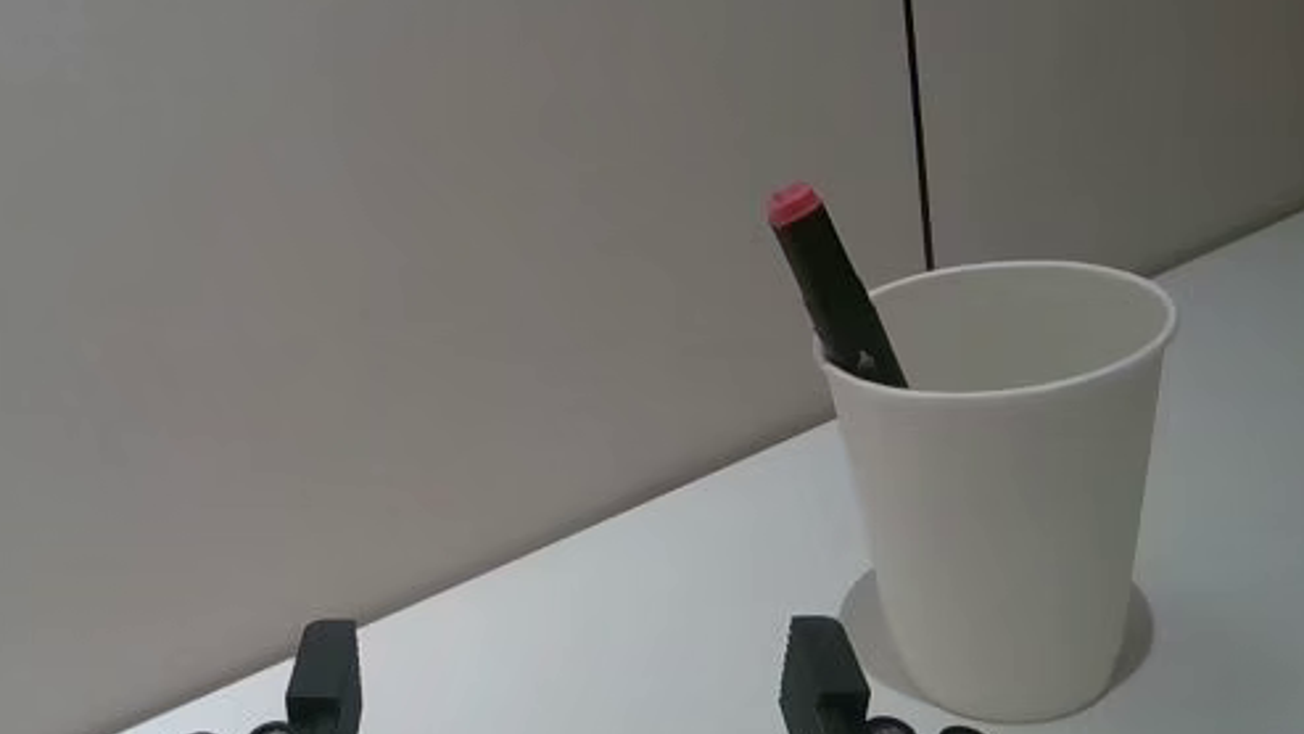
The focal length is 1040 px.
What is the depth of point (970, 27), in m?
0.453
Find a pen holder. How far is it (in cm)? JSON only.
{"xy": [1001, 497], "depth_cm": 25.2}
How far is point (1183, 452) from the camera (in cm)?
39.5
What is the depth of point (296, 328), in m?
0.378
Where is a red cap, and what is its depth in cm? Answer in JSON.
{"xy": [795, 207], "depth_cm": 25.4}
